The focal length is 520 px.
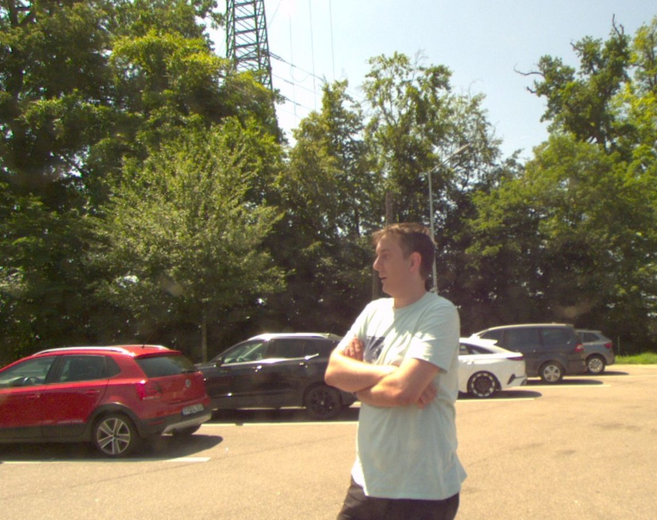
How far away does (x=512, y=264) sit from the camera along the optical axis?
25.7 m

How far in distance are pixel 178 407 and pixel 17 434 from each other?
2009 mm

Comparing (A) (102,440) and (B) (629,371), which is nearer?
(A) (102,440)

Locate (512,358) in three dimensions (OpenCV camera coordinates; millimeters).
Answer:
(4215, 2203, 11216)

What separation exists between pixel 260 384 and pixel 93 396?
3.00 metres

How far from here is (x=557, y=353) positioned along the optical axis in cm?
1335

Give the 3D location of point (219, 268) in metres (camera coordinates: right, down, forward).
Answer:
(-3.14, 0.36, 17.56)

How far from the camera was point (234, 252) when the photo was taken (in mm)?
17956

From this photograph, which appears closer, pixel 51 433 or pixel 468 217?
pixel 51 433

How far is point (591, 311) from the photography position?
2726cm

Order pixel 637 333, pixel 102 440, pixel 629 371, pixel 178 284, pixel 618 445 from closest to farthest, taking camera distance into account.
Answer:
pixel 618 445
pixel 102 440
pixel 629 371
pixel 178 284
pixel 637 333

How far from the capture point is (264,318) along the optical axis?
23700mm

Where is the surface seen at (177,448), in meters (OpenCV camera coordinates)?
(-2.20, 2.87, 8.24)

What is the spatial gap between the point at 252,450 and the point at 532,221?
2683 cm

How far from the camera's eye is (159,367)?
7987 millimetres

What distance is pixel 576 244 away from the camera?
27748 millimetres

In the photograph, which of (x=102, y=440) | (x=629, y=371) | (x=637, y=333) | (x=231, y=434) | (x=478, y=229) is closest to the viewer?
(x=102, y=440)

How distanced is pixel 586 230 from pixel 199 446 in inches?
1030

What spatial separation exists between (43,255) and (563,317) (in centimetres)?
2446

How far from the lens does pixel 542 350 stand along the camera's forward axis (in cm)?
1350

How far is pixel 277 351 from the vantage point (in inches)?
398

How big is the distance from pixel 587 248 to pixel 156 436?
2549 cm

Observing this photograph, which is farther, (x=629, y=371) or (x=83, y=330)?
(x=83, y=330)
